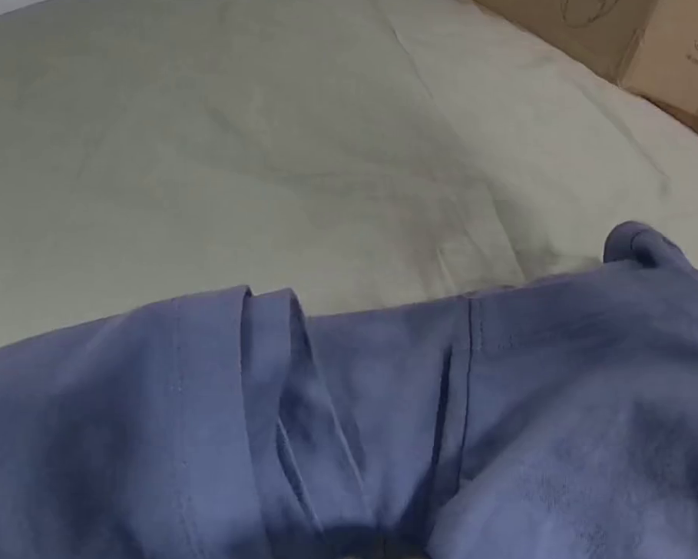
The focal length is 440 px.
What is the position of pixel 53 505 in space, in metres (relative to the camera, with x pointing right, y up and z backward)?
(-0.078, -0.054, -0.085)

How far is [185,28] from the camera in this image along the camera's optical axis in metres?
0.412

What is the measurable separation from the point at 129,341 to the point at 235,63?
0.989ft

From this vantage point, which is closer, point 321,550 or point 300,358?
point 321,550

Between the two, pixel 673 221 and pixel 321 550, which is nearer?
pixel 321 550

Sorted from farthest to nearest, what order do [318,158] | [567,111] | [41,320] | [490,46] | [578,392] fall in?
[490,46] → [567,111] → [318,158] → [41,320] → [578,392]

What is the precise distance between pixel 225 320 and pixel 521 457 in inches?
3.52

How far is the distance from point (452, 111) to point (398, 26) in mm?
266

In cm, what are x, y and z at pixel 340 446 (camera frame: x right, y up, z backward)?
(-0.3, -4.5, -11.2)

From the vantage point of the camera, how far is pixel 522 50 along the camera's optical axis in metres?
0.548

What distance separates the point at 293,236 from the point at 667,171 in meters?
0.379

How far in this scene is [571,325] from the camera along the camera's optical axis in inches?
5.41

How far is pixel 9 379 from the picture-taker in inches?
4.00

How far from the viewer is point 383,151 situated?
9.95 inches

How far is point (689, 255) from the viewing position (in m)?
0.246

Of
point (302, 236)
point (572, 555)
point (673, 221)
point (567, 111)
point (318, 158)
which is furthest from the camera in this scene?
point (567, 111)

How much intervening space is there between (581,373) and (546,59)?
1.888 ft

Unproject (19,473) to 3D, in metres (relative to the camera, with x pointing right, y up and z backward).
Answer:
(-0.089, -0.046, -0.087)

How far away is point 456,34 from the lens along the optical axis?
0.521 meters

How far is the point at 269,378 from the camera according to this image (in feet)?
0.373

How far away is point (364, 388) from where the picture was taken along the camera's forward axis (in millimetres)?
125

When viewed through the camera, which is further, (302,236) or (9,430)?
(302,236)

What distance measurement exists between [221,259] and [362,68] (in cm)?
25.8
